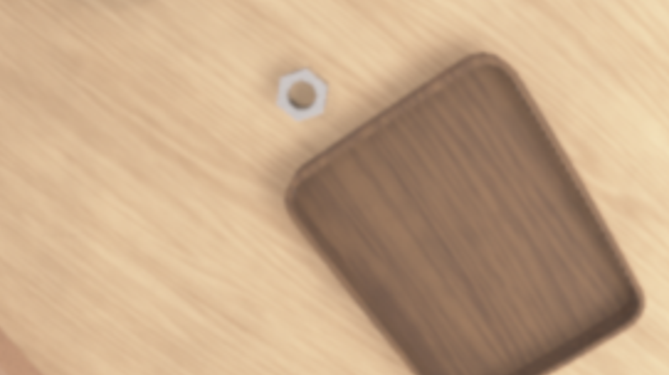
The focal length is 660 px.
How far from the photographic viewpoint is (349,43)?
0.354 meters

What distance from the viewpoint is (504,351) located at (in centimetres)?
40.1

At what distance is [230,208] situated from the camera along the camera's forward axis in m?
0.391

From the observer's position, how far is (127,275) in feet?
1.354

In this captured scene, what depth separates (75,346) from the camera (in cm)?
43.6

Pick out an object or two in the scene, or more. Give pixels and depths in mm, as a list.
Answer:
- nut (292, 104): 357 mm
- tray (467, 238): 380 mm

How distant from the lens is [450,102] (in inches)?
14.01
